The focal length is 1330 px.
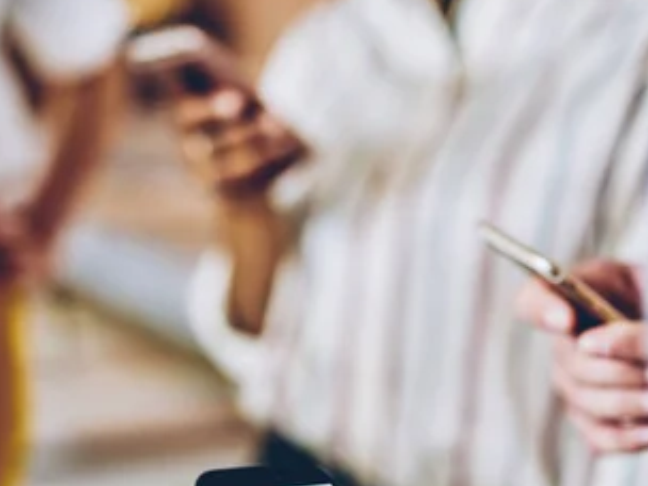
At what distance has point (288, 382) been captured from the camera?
3.34 feet

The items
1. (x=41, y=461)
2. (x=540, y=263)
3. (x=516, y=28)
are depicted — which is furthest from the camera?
(x=41, y=461)

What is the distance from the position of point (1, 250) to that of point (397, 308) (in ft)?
1.41

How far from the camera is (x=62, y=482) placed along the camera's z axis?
2.52m

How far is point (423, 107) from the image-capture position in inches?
38.3

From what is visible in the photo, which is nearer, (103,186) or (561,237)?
(561,237)

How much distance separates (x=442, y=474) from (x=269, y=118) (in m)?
0.30

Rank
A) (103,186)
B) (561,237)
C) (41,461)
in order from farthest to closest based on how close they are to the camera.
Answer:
(103,186), (41,461), (561,237)

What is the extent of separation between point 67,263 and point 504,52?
2.38 meters

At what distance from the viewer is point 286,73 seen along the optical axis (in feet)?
3.50

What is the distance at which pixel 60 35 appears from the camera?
1.27 m

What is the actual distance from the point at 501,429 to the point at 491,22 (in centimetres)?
28

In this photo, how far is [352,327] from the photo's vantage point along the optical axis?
974mm

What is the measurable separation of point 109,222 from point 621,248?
8.13 feet

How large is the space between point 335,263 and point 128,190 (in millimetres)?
2008

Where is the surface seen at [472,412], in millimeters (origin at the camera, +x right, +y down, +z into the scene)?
(99, 113, 887)

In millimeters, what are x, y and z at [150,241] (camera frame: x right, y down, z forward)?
(-380, -2, 2915)

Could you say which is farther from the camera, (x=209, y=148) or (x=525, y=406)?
(x=209, y=148)

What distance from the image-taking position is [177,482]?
251 centimetres

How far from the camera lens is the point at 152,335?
3089 millimetres

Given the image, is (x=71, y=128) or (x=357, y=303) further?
(x=71, y=128)

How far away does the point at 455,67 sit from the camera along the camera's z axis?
95 cm

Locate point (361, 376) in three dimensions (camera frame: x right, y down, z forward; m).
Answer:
(0.03, 0.10, 0.97)
